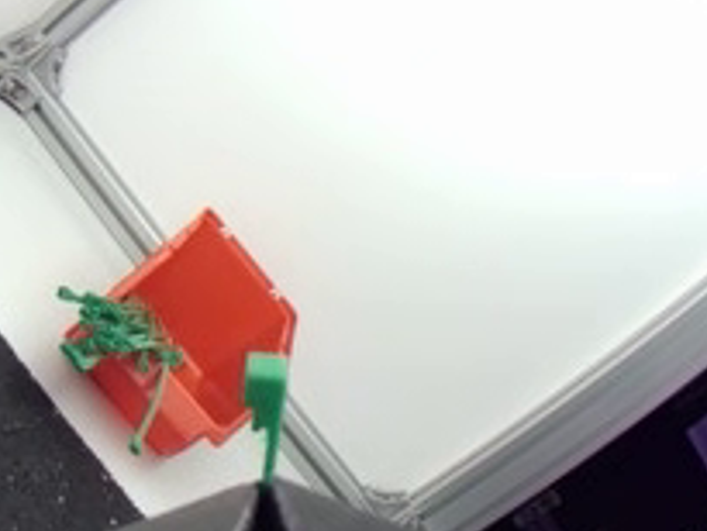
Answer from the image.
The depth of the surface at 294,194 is 87 centimetres.
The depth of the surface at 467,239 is 87 centimetres.
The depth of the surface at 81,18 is 83 centimetres.
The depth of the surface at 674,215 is 85 centimetres.
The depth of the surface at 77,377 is 58 centimetres.
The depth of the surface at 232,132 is 87 centimetres.
